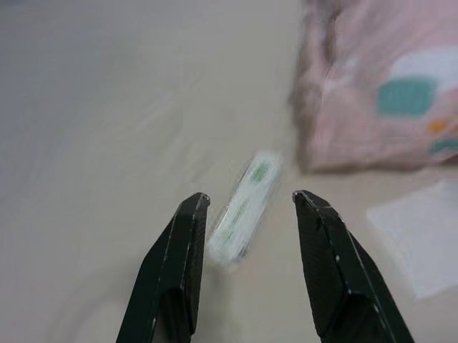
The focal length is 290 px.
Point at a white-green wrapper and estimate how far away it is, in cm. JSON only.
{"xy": [243, 207], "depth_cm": 31.8}
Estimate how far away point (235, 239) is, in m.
0.308
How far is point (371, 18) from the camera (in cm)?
32.8
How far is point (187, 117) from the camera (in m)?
0.435
